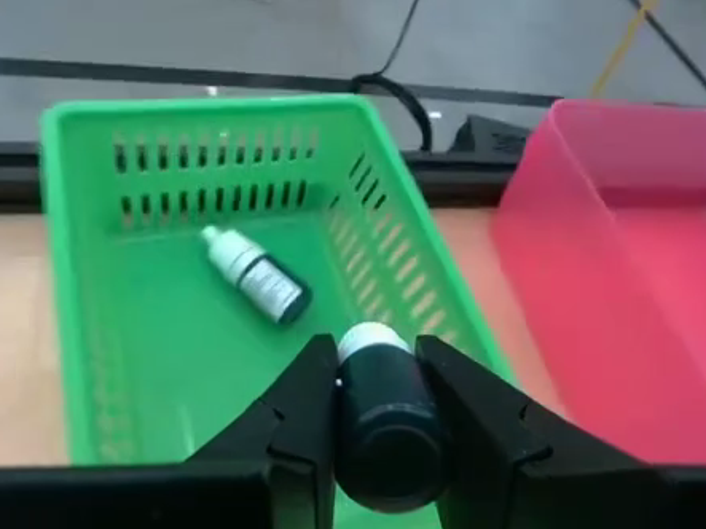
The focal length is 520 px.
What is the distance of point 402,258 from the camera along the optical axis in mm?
181

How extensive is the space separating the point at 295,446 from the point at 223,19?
1880mm

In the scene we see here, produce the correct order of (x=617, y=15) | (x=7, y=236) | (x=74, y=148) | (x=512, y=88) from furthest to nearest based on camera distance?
1. (x=617, y=15)
2. (x=512, y=88)
3. (x=7, y=236)
4. (x=74, y=148)

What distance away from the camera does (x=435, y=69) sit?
1871mm

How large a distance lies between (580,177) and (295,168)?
0.108 meters

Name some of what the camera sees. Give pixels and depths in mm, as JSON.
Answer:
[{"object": "green basket", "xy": [211, 274], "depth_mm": 200}, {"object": "small dark bottle", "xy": [381, 426], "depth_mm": 72}]

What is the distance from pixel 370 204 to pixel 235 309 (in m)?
0.065

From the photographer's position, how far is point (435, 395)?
0.277 ft

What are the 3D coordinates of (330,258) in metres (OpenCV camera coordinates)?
(-0.010, -0.002, 0.218)

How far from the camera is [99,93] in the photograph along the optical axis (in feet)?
4.492

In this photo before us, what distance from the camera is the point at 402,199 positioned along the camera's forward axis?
0.178 m

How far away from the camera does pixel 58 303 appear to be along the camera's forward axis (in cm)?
12.2

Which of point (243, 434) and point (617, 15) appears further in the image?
point (617, 15)

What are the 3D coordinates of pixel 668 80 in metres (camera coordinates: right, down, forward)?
(1.383, -0.809, 2.327)

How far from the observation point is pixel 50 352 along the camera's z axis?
0.554 feet

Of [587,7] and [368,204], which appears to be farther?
[587,7]

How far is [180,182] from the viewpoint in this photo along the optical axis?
0.187m

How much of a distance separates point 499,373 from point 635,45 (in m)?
2.805
